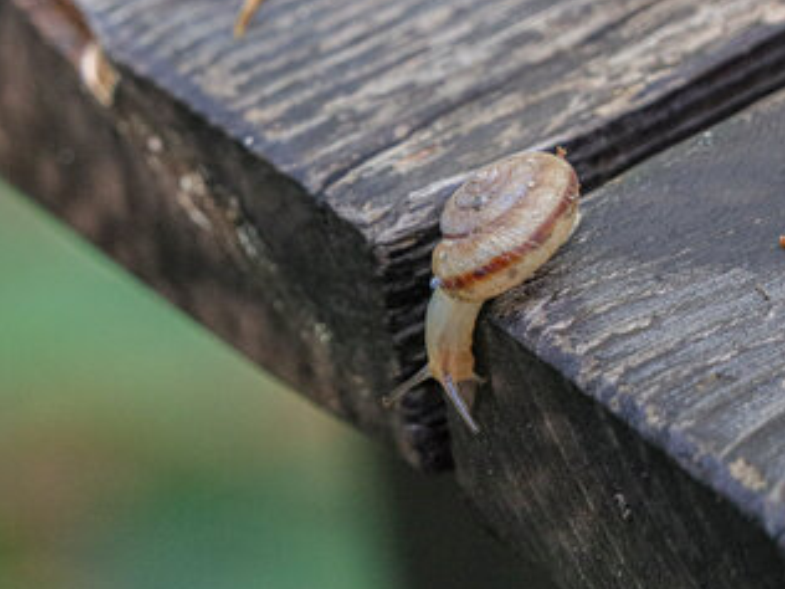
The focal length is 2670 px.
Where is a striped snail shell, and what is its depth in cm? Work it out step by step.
Position in the image: (490, 259)
Opposite edges: (393, 401), (542, 152)
Apparent span = √((542 − 393)² + (401 − 152)²) = 290 px
True span ≈ 2.9 cm
Depth = focal length × true span / apparent span = 2670 × 2.9 / 290 = 26.7 cm
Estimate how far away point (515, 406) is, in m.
0.266
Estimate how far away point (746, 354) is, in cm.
25.0
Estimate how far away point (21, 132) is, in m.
0.351
